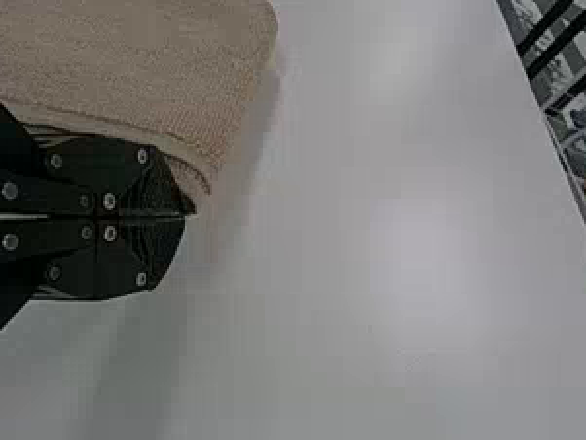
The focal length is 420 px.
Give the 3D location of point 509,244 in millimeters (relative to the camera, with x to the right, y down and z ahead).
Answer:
(166, 19, 312)

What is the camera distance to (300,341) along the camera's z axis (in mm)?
209

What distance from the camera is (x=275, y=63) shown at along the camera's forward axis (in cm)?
32.4

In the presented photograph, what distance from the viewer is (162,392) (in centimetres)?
17.5

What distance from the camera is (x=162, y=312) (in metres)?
0.193

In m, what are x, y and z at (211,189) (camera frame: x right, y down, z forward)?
(-0.041, -0.016, 0.221)

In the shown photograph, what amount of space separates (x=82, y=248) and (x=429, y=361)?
0.593ft

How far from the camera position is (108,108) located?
0.726ft

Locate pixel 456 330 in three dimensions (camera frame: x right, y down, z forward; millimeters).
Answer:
(99, 66, 248)

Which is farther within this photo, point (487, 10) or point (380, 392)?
point (487, 10)

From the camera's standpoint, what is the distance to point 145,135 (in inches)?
8.48

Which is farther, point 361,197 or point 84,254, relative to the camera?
point 361,197

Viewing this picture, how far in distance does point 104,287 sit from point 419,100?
31.7 centimetres

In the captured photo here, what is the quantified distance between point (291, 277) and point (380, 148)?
141 mm

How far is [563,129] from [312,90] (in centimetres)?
211.1

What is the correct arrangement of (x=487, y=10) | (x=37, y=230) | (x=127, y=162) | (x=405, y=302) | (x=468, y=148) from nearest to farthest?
1. (x=37, y=230)
2. (x=127, y=162)
3. (x=405, y=302)
4. (x=468, y=148)
5. (x=487, y=10)

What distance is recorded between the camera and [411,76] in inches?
15.60

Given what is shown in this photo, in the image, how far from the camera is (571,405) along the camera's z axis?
0.820 feet

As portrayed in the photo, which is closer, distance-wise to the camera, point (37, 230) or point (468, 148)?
point (37, 230)

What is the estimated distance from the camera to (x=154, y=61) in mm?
252

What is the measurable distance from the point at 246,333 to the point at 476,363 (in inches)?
5.43

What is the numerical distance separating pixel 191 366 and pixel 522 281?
239 millimetres

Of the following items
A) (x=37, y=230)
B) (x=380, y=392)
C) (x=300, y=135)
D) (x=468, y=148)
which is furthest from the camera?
(x=468, y=148)
